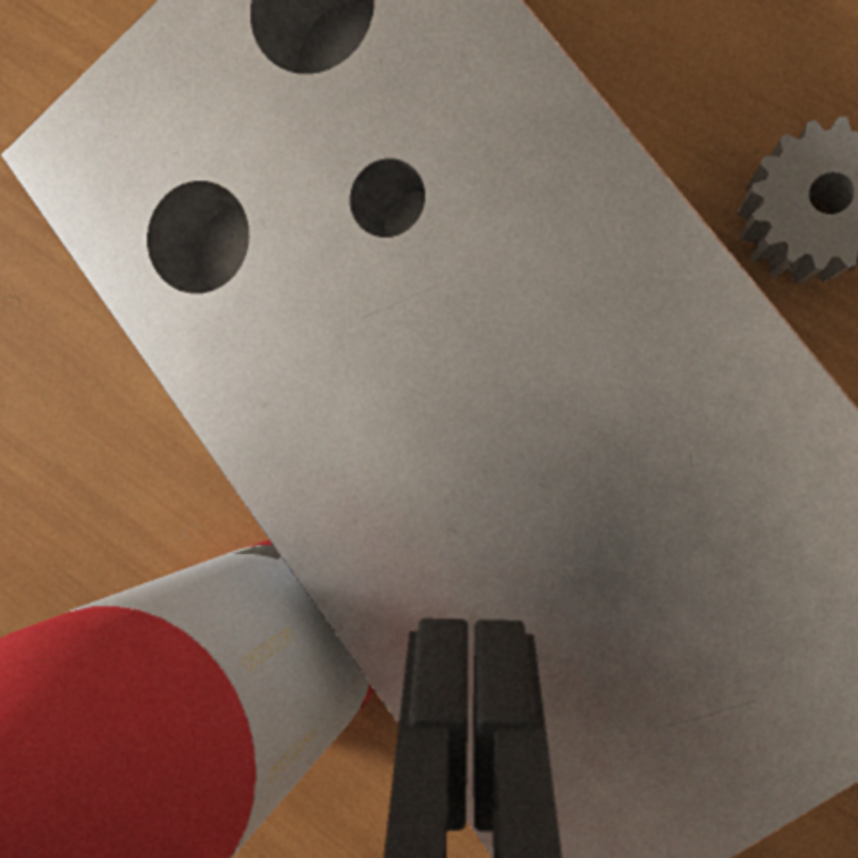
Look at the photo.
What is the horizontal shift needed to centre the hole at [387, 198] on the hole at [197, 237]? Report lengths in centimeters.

4.4 cm

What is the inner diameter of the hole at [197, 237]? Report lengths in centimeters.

2.5 cm

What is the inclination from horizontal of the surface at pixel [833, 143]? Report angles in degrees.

0 degrees

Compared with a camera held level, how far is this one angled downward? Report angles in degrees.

77 degrees

